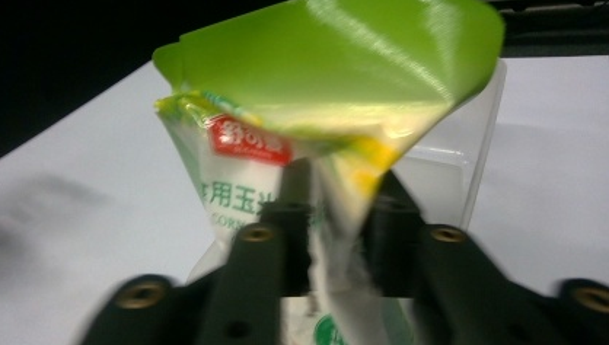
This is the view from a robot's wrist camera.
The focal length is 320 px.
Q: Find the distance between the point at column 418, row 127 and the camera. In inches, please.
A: 3.8 in
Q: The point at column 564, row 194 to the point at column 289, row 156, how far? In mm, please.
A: 232 mm
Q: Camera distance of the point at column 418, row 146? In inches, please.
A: 12.1 in
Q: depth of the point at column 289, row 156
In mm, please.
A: 127 mm
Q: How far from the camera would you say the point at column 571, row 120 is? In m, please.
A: 0.288 m
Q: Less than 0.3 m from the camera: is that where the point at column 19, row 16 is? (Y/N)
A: N
